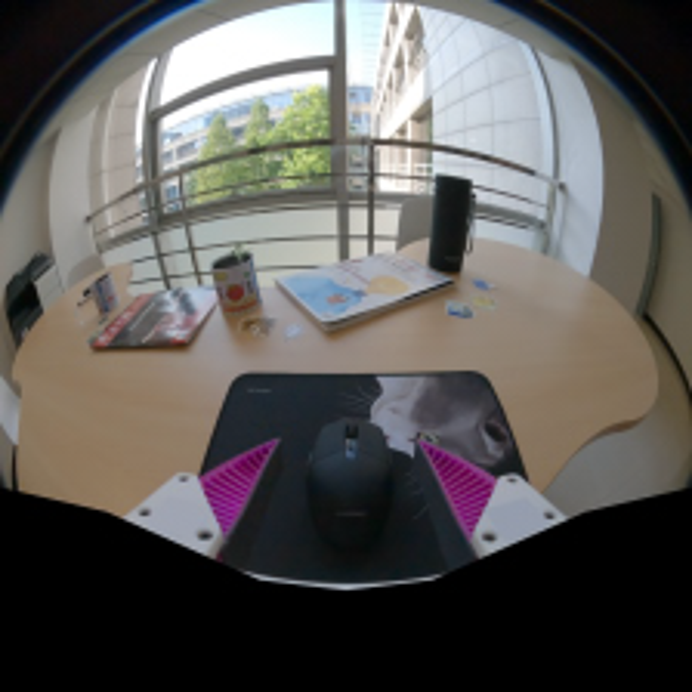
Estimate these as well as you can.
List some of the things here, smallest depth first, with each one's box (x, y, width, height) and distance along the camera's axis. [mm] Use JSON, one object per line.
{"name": "black computer mouse", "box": [306, 420, 86, 130], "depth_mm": 173}
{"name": "black mouse pad", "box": [201, 371, 324, 213], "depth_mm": 251}
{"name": "small sticker", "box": [284, 324, 19, 16], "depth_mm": 370}
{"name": "tin can", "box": [213, 253, 50, 59], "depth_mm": 380}
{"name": "red magazine", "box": [90, 287, 126, 62], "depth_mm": 409}
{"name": "small sticker", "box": [445, 300, 28, 18], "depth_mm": 420}
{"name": "white book", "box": [275, 253, 179, 78], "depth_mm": 430}
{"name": "black cylindrical speaker", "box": [429, 176, 44, 96], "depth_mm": 455}
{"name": "gray chair", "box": [395, 195, 37, 55], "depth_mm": 1138}

